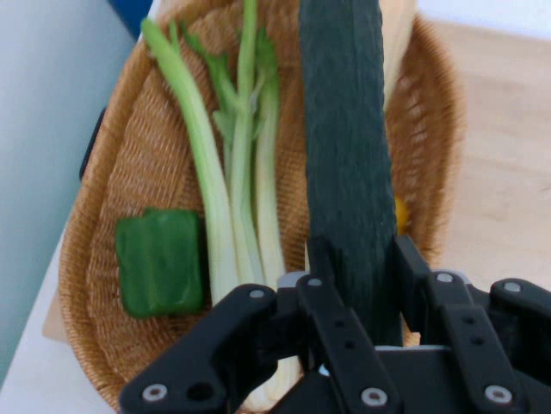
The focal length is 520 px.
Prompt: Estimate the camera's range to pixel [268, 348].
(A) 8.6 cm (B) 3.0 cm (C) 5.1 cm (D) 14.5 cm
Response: D

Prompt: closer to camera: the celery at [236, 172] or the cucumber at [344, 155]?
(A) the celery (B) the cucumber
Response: B

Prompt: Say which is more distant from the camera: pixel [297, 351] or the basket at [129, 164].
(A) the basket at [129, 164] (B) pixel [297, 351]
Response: A

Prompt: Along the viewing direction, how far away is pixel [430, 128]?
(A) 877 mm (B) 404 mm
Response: B

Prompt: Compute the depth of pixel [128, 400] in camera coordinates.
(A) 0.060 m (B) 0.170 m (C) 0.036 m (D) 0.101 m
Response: D

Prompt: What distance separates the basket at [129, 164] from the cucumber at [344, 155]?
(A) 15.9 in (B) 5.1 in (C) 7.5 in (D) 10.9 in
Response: D

